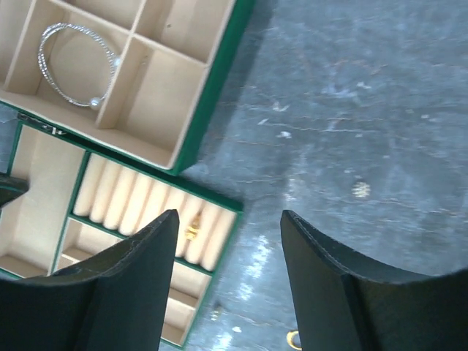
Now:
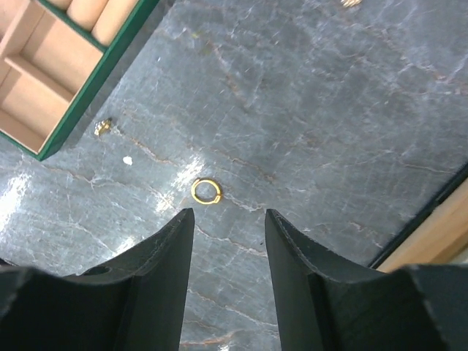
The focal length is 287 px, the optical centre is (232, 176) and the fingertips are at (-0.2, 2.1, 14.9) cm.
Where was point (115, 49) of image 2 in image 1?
[217, 268]
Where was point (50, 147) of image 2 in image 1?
[186, 339]
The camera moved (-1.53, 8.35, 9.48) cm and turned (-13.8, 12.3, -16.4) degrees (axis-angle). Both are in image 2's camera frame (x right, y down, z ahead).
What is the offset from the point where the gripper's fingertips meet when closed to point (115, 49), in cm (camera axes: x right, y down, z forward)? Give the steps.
Same point in image 1: (217, 268)
Lens distortion: small
Without the rotation = (217, 268) rotated by (13.8, -12.3, 16.4) degrees = (140, 182)
Parallax in y = 182 - 49 = 133 px
Pixels from centre = 182 - 176 = 6 px
Depth = (focal length × move down - pixels from centre × move ahead) / parallax = (287 × 8.35 - 6 × 9.48) / 133 = (2396.45 - 56.88) / 133 = 2339.57 / 133 = 17.6 cm
Right of the camera = (x - centre x) × depth / focal length = (115 - 232) × 17.6 / 287 = -7.2 cm
Down from the camera = (y - centre y) × depth / focal length = (49 - 176) × 17.6 / 287 = -7.8 cm
Offset = (right, down, depth) - fingertips = (-7.2, -7.8, 17.6) - (-0.2, 2.1, 14.9) = (-7.0, -9.9, 2.7) cm
Would closing now pinch that exact spot? no
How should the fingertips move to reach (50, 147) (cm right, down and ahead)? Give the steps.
Same point in image 1: (186, 339)
Lens distortion: small
Without the rotation = (186, 339) rotated by (13.8, -12.3, 16.4) degrees = (93, 239)
Parallax in y = 239 - 147 = 92 px
Pixels from centre = 239 - 176 = 63 px
Depth = (focal length × move down - pixels from centre × move ahead) / parallax = (287 × 8.35 - 63 × 9.48) / 92 = (2396.45 - 597.24) / 92 = 1799.21 / 92 = 19.6 cm
Right of the camera ≈ -12.6 cm
Down from the camera ≈ -2.0 cm
Offset = (right, down, depth) - fingertips = (-12.6, -2.0, 19.6) - (-0.2, 2.1, 14.9) = (-12.4, -4.1, 4.7) cm
Would closing now pinch that exact spot? no
